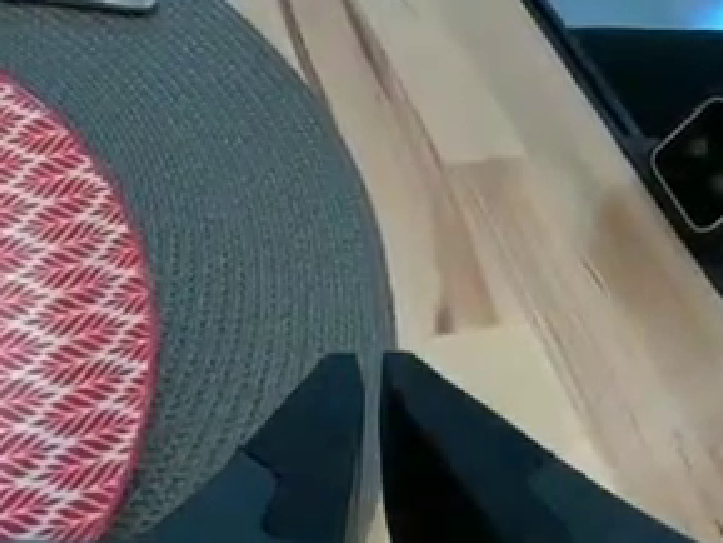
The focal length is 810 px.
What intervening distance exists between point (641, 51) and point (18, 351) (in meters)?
0.47

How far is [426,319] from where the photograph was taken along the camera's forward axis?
0.929 feet

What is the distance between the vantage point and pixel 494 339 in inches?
11.34

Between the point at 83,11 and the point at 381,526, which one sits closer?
the point at 381,526

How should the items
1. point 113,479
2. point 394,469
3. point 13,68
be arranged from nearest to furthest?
point 394,469 → point 113,479 → point 13,68

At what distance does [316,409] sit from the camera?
0.279ft

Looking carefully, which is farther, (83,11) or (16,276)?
(83,11)

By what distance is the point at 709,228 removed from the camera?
0.34 m

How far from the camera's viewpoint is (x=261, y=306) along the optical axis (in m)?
0.26

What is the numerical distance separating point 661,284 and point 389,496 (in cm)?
26.7

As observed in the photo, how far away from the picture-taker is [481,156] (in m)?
0.34

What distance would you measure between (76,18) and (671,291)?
259 millimetres

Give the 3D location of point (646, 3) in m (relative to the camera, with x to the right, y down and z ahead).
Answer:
(0.604, -0.572, 1.762)

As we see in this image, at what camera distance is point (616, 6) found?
171.6 centimetres

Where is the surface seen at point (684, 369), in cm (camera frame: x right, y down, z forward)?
(11.8, 3.6, 31.0)

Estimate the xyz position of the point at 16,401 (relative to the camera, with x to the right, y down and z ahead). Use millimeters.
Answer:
(-91, 34, 206)

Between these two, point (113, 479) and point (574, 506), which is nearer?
point (574, 506)

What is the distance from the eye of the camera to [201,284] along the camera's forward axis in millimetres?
256

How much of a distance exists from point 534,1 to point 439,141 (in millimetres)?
138

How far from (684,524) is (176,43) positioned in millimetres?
253

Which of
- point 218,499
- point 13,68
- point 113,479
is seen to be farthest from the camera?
point 13,68

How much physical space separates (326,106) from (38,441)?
18.3 cm

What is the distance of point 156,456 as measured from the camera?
0.718 ft
